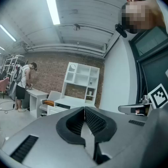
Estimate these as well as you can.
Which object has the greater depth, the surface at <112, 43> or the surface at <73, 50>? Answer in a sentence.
Ranking the surface at <112, 43> and the surface at <73, 50> by depth, the farther comes out as the surface at <73, 50>.

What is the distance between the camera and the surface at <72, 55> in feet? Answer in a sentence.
In this image, the depth of the surface at <72, 55> is roughly 6.2 ft.

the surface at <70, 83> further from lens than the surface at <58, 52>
no

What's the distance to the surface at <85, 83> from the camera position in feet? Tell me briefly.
The depth at the surface at <85, 83> is 5.5 ft.

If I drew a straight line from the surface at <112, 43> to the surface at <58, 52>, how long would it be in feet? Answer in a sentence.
The direct distance between the surface at <112, 43> and the surface at <58, 52> works out to 7.1 ft.

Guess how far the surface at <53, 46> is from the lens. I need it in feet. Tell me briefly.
The surface at <53, 46> is at a depth of 5.2 ft.

